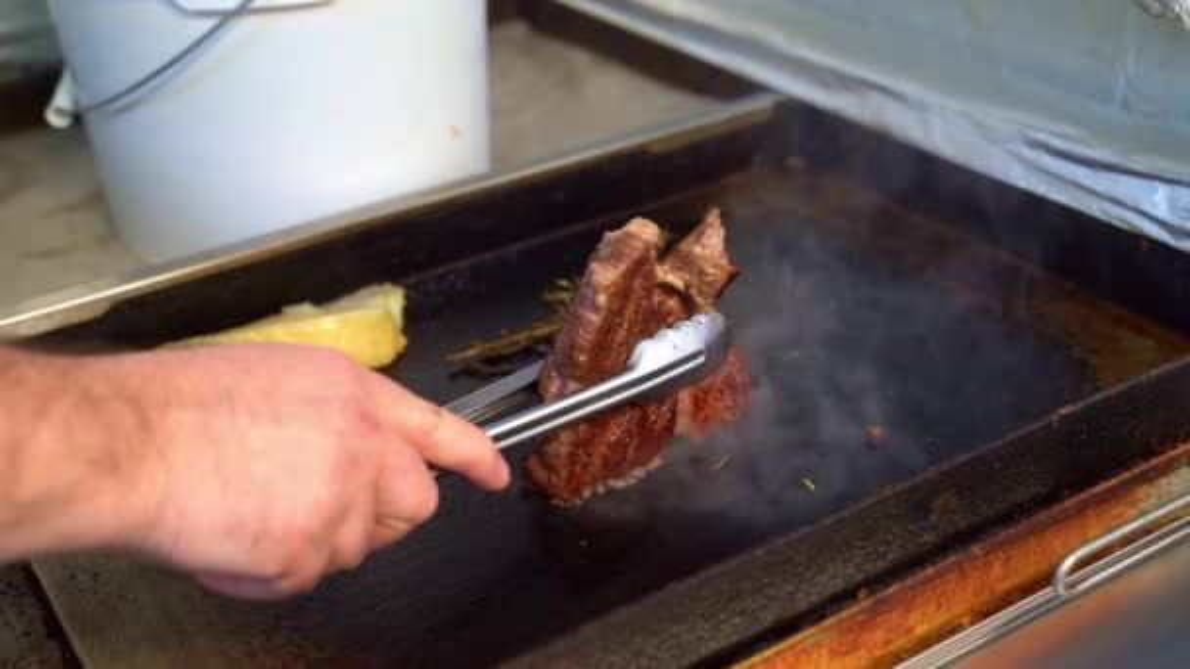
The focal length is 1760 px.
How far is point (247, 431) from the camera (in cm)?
63.9
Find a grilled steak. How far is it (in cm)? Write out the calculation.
Position in the image: (607, 349)
Edge pixels: (574, 501), (711, 212)
Size in the image = √((711 - 574)² + (501 - 212)²) = 320 px
Real size ≈ 15.7 cm
Depth = focal length · real size / size in the image = 1760 · 15.7 / 320 = 86.3 cm
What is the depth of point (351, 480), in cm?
65.3
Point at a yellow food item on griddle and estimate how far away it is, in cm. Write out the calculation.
Position in the image: (331, 327)
Edge pixels: (175, 345), (402, 321)
Size in the image = √((402 - 175)² + (345 - 321)²) = 228 px
Real size ≈ 12.6 cm
Depth = focal length · real size / size in the image = 1760 · 12.6 / 228 = 97.3 cm
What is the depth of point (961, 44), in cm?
101.9
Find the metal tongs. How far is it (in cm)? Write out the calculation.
Position in the image: (631, 384)
Edge pixels: (447, 409), (727, 341)
Size in the image = √((727 - 447)² + (409 - 341)²) = 288 px
Real size ≈ 13.4 cm
Depth = focal length · real size / size in the image = 1760 · 13.4 / 288 = 81.9 cm
